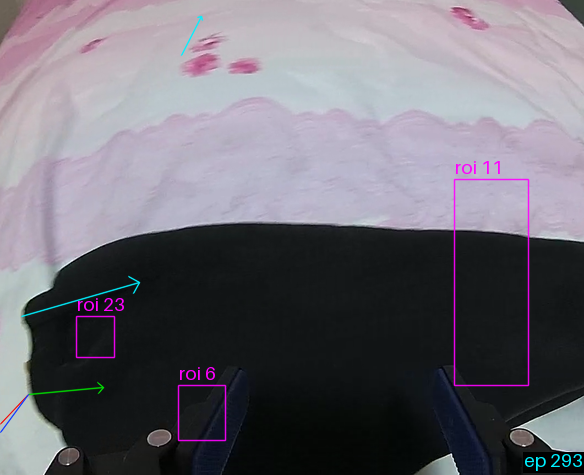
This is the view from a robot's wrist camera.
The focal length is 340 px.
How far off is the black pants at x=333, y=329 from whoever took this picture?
Roughly 7 inches.
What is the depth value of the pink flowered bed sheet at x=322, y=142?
Roughly 11 inches.
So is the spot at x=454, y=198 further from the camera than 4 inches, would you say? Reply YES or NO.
YES.
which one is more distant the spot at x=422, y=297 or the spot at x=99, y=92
The spot at x=99, y=92.
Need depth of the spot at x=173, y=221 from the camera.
Roughly 10 inches.
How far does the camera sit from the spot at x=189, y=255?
Roughly 8 inches.
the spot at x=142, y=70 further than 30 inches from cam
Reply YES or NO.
NO.
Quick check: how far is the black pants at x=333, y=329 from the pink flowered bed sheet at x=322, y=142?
Roughly 7 inches.
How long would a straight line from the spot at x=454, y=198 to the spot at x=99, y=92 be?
Roughly 17 inches.
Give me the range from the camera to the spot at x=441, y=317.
Roughly 7 inches.
